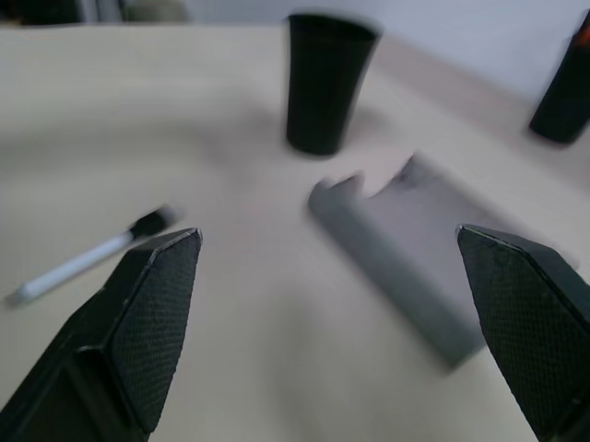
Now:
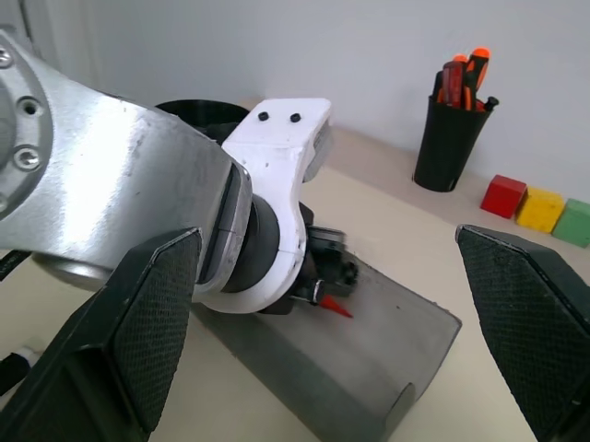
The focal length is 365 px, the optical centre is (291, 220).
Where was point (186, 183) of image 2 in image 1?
moved
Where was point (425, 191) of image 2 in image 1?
[540, 141]
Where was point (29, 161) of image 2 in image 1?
moved
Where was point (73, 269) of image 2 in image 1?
moved
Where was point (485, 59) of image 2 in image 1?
out of view
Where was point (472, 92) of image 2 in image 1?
out of view
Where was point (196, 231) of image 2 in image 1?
on the gripper
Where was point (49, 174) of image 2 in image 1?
moved
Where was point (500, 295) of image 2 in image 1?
on the gripper
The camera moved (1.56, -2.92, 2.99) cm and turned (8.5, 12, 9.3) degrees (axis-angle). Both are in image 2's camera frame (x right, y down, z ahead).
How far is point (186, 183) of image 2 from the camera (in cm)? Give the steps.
Same point in image 1: it moved, so can't triangulate
Depth by eye ≈ 11.0 cm
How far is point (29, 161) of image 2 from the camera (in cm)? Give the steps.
Same point in image 1: it moved, so can't triangulate
Depth by eye ≈ 9.4 cm
